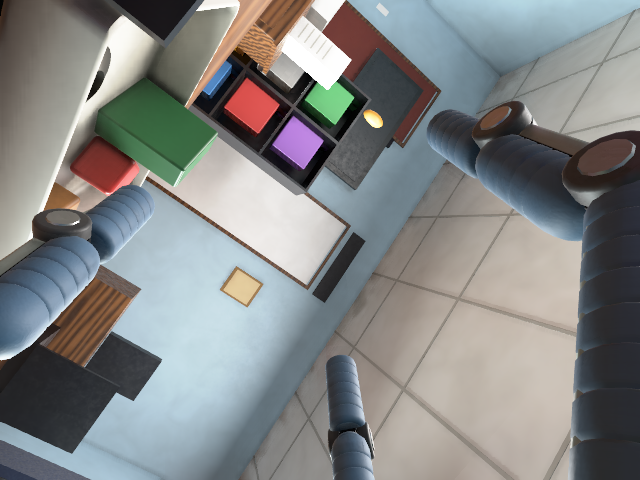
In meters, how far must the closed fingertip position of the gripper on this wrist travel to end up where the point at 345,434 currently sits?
0.080

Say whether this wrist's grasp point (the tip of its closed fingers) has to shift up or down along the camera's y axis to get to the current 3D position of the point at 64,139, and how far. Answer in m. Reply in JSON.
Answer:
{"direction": "up", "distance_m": 0.041}

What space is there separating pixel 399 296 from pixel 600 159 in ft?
12.292

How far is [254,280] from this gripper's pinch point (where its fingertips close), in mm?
4002

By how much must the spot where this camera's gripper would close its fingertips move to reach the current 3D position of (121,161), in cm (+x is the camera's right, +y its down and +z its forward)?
(-12.6, -5.4, 8.7)

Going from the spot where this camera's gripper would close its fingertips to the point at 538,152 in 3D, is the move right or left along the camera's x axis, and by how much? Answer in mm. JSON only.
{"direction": "right", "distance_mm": 54}

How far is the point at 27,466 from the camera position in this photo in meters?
2.923

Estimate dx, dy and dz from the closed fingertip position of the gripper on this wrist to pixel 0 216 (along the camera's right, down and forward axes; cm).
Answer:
(-13.8, -1.3, 0.6)

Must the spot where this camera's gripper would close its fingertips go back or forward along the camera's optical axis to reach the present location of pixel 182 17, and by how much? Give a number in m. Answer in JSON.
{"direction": "back", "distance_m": 0.055}

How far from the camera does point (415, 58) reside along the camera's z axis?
14.890ft

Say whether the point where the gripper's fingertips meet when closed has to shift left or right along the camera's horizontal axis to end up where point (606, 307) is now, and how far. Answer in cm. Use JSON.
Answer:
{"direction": "right", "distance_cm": 4.4}

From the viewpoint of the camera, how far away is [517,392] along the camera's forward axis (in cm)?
210.2

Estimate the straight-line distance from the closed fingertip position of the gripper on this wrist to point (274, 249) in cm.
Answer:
401.1

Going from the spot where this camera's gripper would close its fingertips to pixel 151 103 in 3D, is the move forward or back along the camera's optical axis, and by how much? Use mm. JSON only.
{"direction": "forward", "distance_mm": 86}

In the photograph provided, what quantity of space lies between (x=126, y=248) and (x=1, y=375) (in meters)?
1.759

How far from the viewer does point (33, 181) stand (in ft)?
0.525

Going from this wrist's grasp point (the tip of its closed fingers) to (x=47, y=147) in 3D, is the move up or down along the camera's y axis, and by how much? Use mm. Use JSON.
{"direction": "up", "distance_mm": 39}

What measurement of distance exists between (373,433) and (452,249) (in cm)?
167.2

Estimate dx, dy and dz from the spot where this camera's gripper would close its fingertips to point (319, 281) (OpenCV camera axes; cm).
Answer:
(0.0, 46.4, 415.5)

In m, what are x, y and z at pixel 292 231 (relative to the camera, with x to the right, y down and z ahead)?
(-0.300, -0.093, 4.194)
